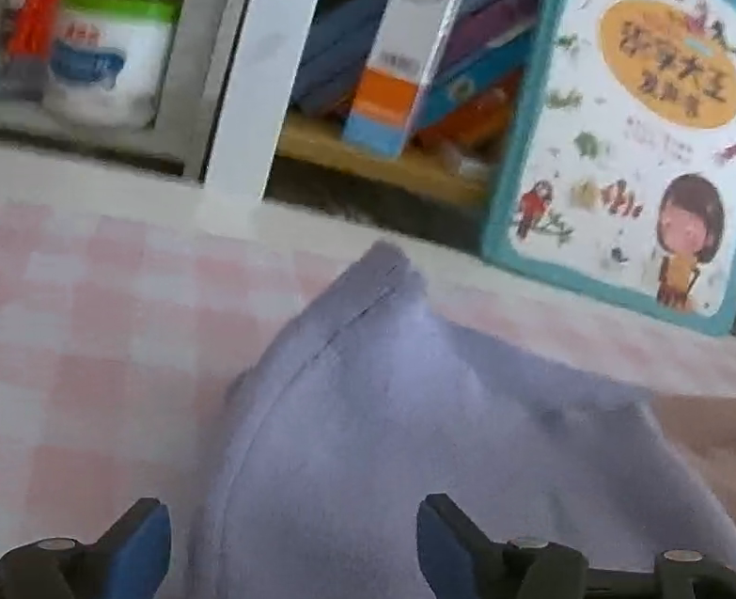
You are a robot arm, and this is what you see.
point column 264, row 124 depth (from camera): 0.437 m
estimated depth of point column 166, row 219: 0.379 m
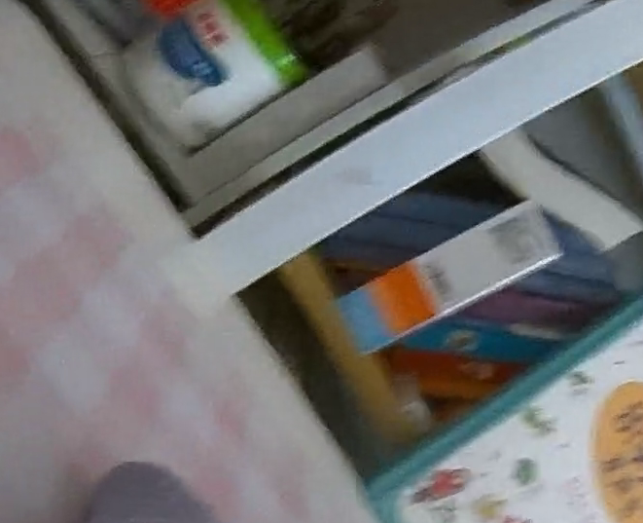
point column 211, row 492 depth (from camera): 0.273 m
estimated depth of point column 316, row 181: 0.424 m
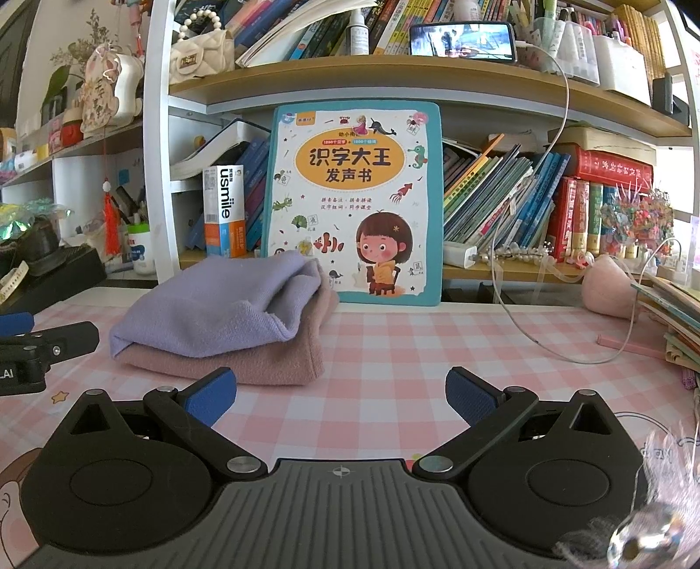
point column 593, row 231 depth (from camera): 0.421 m
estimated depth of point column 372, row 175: 0.415 m
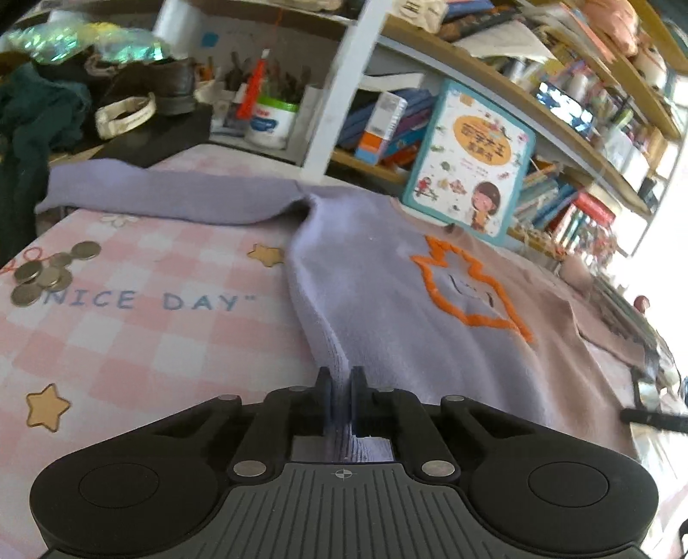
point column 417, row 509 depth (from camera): 0.047 m
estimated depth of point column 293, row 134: 0.570 m
